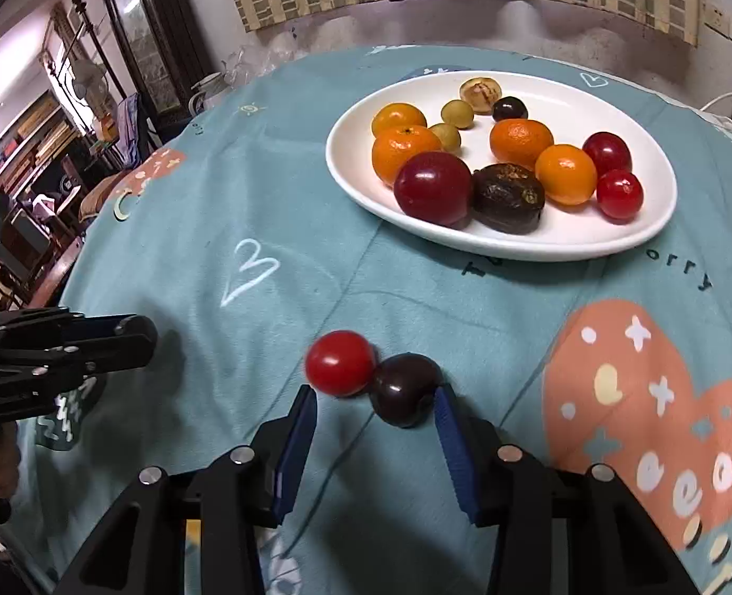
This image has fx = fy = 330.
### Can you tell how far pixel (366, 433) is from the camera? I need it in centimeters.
12.7 centimeters

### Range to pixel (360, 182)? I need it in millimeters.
195 millimeters

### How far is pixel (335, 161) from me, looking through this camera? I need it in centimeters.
19.7 centimeters

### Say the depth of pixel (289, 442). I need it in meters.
0.082 meters

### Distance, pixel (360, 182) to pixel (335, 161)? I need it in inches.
0.9 inches

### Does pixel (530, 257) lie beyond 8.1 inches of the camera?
no

